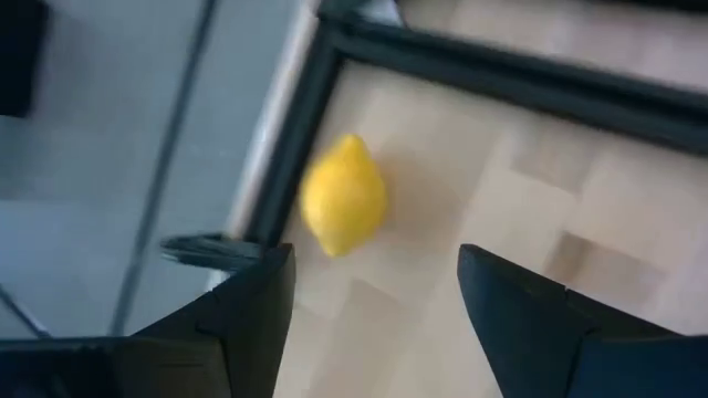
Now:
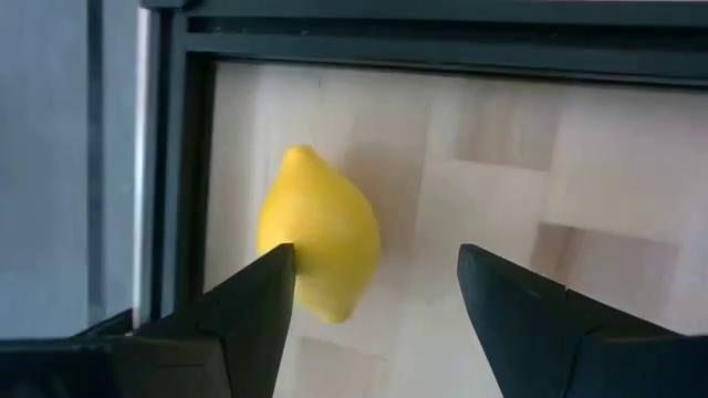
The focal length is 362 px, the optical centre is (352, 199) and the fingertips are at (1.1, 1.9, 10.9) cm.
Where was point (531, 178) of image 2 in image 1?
[561, 197]
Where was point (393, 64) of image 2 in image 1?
[481, 90]
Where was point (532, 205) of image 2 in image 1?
[560, 217]
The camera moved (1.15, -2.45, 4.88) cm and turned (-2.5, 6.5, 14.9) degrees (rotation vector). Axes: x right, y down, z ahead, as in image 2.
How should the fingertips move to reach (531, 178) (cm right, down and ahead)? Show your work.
Match in image 1: (561, 197)
Lens distortion: small
With the camera's turn undone = (561, 197) rotated by (2.5, -6.5, -14.9) degrees = (502, 136)
Shift in y = 136 - 178 = -42 px
Pixels from centre = 136 - 199 = -63 px
Depth = (focal length × move down - pixels from centre × move ahead) / shift = (362 × (-2.45) - (-63) × 4.88) / (-42) = (-886.9 - (-307.44)) / (-42) = -579.46 / (-42) = 13.8 cm
Right of the camera = (x - centre x) × depth / focal length = (531 - 352) × 13.8 / 362 = 6.8 cm
Down from the camera = (y - centre y) × depth / focal length = (178 - 199) × 13.8 / 362 = -0.8 cm
Offset = (right, down, depth) - fingertips = (6.8, -0.8, 13.8) - (1.1, 1.9, 10.9) = (5.7, -2.7, 2.9) cm
Would closing now pinch that exact spot? no
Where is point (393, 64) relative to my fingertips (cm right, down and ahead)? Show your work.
Match in image 1: (481, 90)
Lens distortion: small
With the camera's turn undone = (481, 90) rotated by (2.5, -6.5, -14.9) degrees = (405, 52)
Shift in x = 405 - 393 = 12 px
Pixels from centre = 405 - 352 = 53 px
Depth = (focal length × move right - pixels from centre × move ahead) / shift = (362 × 1.15 - 53 × 4.88) / 12 = (416.3 - 258.64) / 12 = 157.66 / 12 = 13.1 cm
Right of the camera = (x - centre x) × depth / focal length = (393 - 352) × 13.1 / 362 = 1.5 cm
Down from the camera = (y - centre y) × depth / focal length = (64 - 199) × 13.1 / 362 = -4.9 cm
Offset = (right, down, depth) - fingertips = (1.5, -4.9, 13.1) - (1.1, 1.9, 10.9) = (0.4, -6.8, 2.2) cm
Would closing now pinch that exact spot? no
